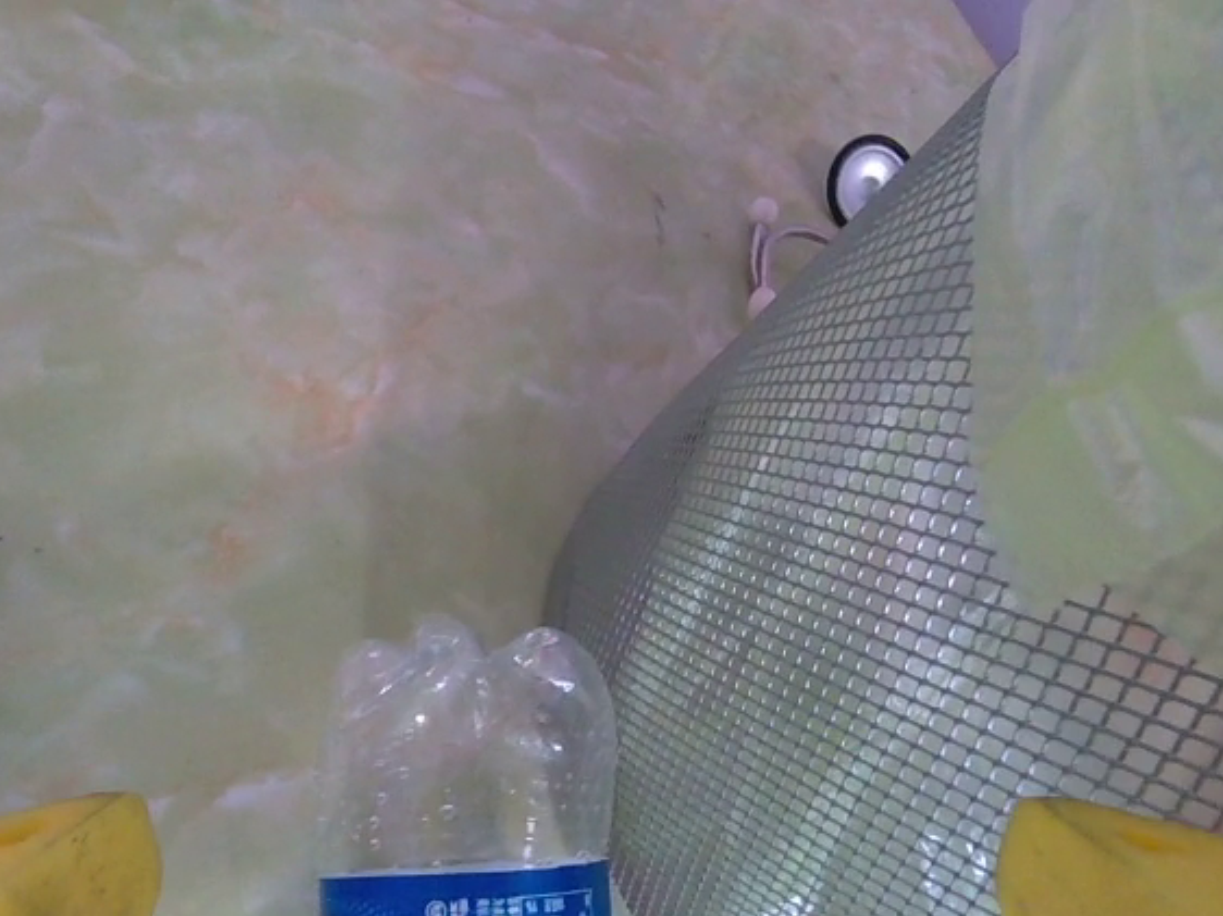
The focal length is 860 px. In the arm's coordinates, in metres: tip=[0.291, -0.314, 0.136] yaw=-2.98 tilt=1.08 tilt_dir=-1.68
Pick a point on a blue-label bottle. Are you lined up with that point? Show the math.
Blue-label bottle: pixel (468, 869)
Going straight down, the gripper lands at: (398, 855)
Offset right in the image ~ 0.011 m
Offset up in the image ~ -0.002 m
Image right, in the arm's axes = (cos(yaw), sin(yaw)) = (cos(-2.98), sin(-2.98)) = (-0.987, -0.161)
Image up, in the arm's axes = (-sin(yaw), cos(yaw)) = (0.161, -0.987)
Move = offset right * image right + offset up * image up = 0.011 * (-0.987, -0.161) + (-0.002) * (0.161, -0.987) = (-0.011, 0.000) m
New position = tip + move = (0.291, -0.314) + (-0.011, 0.000) = (0.280, -0.314) m
Distance to move = sqrt((-0.011)**2 + 0.000**2) = 0.011 m
Lined up (within 0.02 m)? 0.011 < 0.02, so yes
